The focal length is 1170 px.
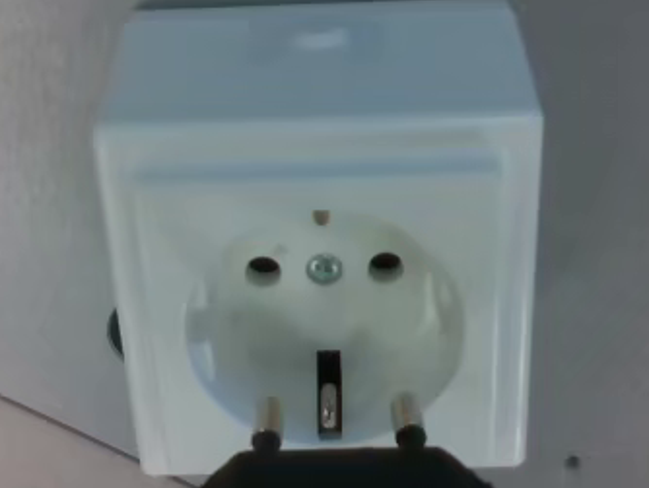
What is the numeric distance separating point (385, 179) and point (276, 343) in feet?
0.136

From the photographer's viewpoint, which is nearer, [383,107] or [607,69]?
[383,107]

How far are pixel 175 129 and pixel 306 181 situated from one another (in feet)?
0.062

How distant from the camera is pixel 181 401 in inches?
6.87

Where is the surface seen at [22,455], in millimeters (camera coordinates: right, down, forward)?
(-63, 44, 244)

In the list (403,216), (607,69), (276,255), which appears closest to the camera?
(403,216)

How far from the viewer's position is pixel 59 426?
24.0cm

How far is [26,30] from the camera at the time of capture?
20.0cm

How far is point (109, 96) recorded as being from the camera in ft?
0.543

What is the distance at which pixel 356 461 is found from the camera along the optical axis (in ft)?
0.398

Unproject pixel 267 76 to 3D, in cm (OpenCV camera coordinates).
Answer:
(-0.8, -2.4, 17.0)

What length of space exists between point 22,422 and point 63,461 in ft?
0.041

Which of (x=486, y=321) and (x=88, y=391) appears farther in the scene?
(x=88, y=391)

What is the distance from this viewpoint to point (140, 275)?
165mm

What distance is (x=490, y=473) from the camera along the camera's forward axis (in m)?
0.246

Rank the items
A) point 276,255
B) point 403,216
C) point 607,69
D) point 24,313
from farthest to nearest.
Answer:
point 24,313
point 607,69
point 276,255
point 403,216

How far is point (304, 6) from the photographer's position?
0.194 m

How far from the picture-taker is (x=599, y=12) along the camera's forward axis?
197 millimetres

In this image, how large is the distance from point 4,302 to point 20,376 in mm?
17

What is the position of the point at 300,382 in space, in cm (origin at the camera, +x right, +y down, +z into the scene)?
(-0.4, 2.2, 18.5)

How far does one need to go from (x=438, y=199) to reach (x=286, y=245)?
0.031 m

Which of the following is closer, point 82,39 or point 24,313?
point 82,39

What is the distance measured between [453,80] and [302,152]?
2.6cm
